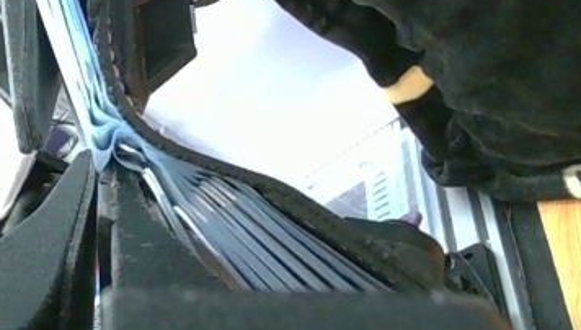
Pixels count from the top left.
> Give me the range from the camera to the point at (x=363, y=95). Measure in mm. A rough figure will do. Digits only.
795
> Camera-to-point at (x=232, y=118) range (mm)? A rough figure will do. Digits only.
818
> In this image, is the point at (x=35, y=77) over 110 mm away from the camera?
Yes.
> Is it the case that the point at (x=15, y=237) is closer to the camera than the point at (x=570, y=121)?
Yes.
